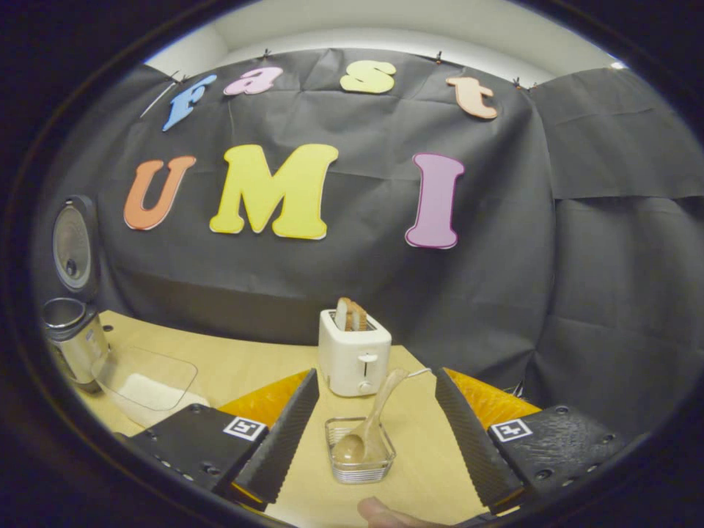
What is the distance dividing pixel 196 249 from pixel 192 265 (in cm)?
5.3

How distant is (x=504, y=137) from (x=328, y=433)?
103.2 cm

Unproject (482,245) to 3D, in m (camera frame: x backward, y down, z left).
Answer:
(-0.644, -0.072, -0.385)

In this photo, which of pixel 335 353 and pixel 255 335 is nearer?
pixel 335 353

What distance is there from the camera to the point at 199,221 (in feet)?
2.031

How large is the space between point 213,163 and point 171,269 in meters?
0.401

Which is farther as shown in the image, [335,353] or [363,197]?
[363,197]

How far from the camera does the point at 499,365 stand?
23.22 inches

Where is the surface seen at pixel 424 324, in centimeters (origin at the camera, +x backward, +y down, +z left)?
(-68.1, 20.4, -21.7)

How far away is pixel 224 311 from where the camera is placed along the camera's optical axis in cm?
62.5

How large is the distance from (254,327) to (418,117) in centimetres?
88.4

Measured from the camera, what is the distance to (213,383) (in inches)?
15.25

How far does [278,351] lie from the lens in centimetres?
60.5

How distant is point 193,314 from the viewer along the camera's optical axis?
2.031 feet

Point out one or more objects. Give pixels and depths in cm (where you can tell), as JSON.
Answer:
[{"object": "wire chopstick holder", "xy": [361, 475]}, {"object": "white toaster", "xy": [353, 357], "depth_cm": 40.0}, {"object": "cooker", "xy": [73, 345]}]

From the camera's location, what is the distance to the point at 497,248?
0.635 m

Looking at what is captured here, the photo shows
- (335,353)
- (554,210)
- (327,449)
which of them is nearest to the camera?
(327,449)

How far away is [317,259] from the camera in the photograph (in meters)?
0.627
